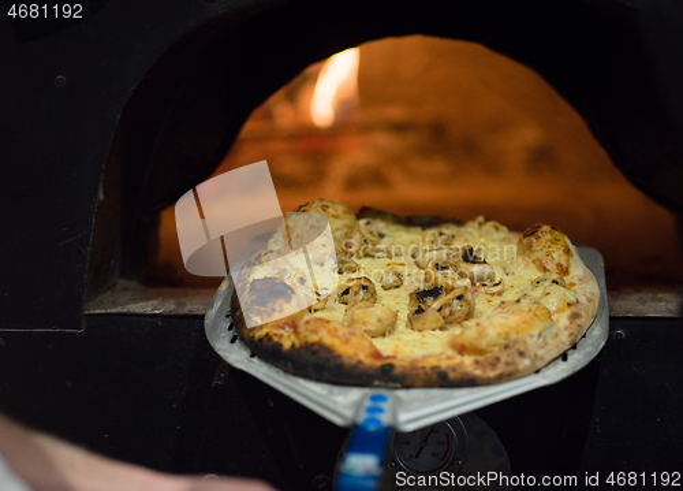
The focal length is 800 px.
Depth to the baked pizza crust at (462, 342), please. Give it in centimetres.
62.7cm.
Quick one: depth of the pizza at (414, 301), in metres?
0.687m.
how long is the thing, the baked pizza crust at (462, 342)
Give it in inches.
11.1in.
